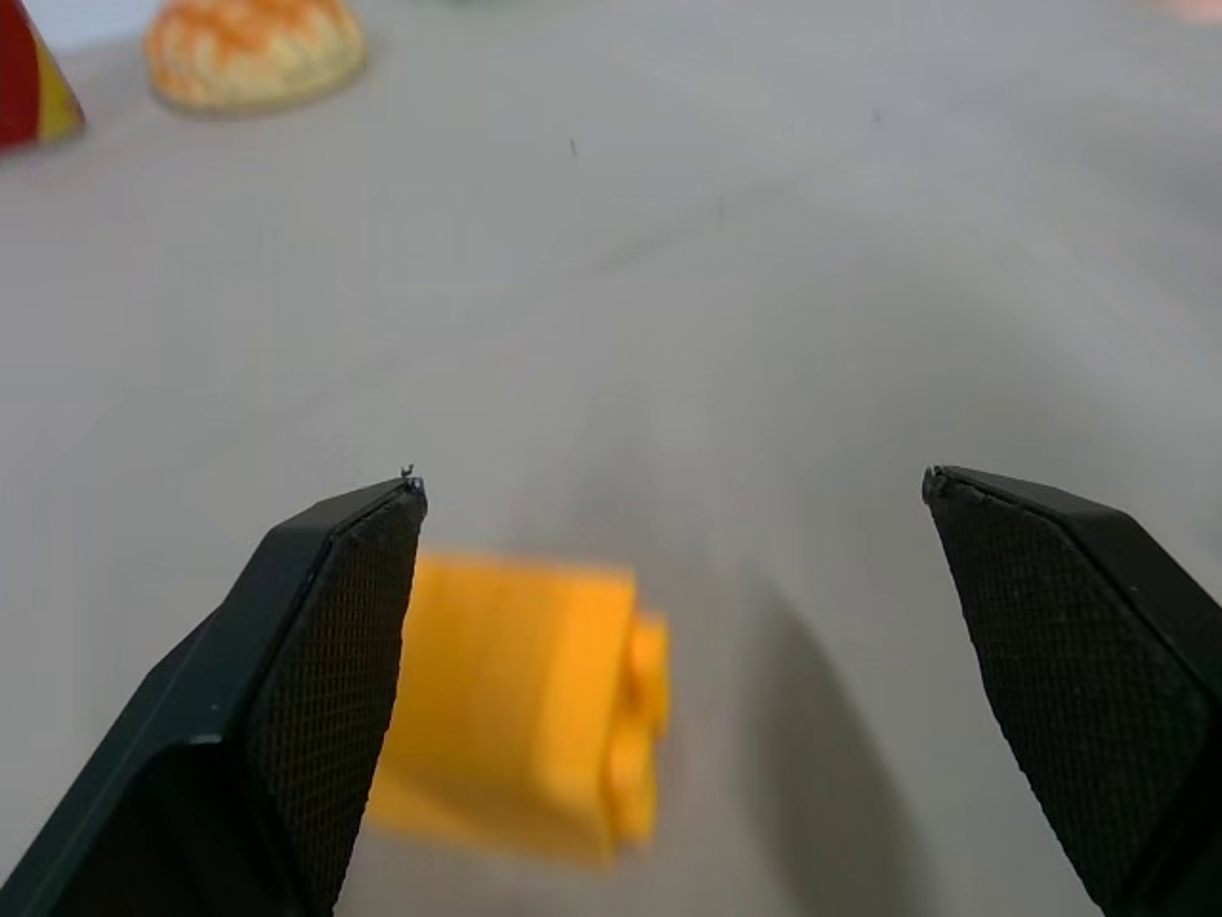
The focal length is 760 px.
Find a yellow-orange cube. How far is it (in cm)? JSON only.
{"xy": [527, 698], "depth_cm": 10.3}
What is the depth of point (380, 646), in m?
0.082
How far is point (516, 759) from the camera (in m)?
0.099
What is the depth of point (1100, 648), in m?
0.067
